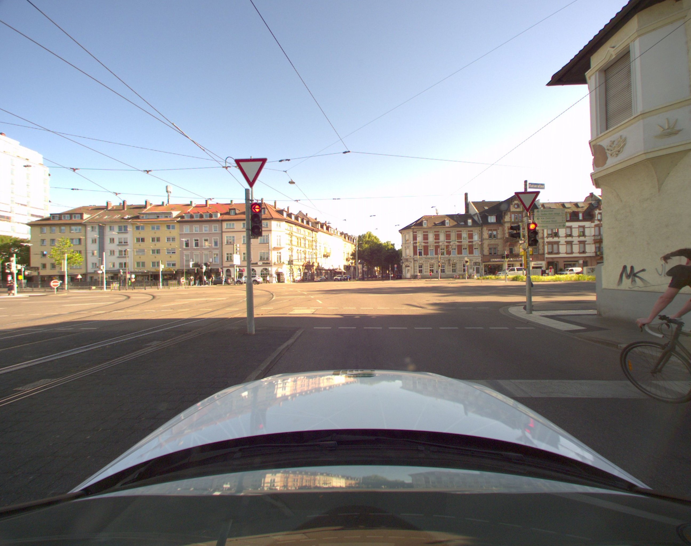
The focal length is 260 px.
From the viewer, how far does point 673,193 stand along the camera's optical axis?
5.83 m

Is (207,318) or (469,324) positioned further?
(207,318)

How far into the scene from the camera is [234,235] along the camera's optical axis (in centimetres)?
5829

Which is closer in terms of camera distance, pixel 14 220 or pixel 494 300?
pixel 494 300

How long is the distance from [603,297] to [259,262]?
189 ft

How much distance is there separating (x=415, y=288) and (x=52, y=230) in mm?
83943

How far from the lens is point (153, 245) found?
58493 mm

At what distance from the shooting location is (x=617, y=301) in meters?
7.10

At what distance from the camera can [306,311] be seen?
975cm

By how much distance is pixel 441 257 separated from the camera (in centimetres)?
5720

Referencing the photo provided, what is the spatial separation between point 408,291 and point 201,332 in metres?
14.7

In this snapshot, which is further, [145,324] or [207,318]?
[207,318]

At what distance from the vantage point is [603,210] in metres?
7.48

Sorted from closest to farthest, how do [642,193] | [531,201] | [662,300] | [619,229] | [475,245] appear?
[662,300], [642,193], [619,229], [531,201], [475,245]

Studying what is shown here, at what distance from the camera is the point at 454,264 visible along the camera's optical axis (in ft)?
190

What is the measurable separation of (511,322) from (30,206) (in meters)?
126

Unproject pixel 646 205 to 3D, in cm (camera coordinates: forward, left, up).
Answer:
(641, -734, 161)

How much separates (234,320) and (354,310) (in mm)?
4204

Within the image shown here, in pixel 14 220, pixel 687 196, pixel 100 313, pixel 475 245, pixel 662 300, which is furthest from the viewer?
pixel 14 220

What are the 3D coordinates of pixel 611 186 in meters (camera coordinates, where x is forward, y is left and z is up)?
(7.08, -7.16, 2.29)

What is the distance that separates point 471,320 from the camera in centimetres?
812

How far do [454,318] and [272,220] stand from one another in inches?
2177

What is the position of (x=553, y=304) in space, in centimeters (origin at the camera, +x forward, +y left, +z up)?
(1070, -840, -133)
